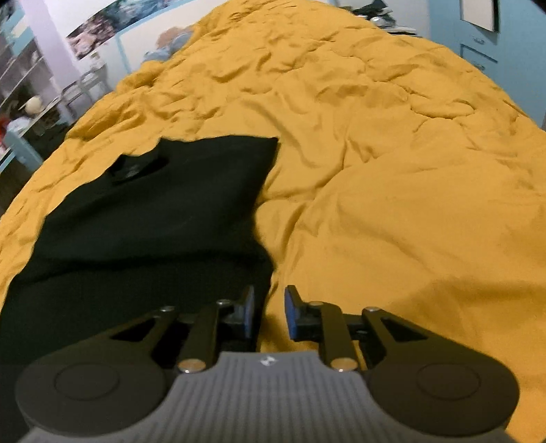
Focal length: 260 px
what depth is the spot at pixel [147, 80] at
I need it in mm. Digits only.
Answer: 896
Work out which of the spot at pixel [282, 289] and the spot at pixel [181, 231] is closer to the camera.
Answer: spot at pixel [282, 289]
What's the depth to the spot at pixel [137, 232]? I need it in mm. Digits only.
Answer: 299
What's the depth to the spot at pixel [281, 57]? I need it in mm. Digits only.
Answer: 501
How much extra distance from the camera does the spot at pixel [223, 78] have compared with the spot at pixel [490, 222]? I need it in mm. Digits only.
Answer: 423
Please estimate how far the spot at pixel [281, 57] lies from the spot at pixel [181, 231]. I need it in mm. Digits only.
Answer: 464
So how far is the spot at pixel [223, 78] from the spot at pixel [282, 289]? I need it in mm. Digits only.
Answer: 560
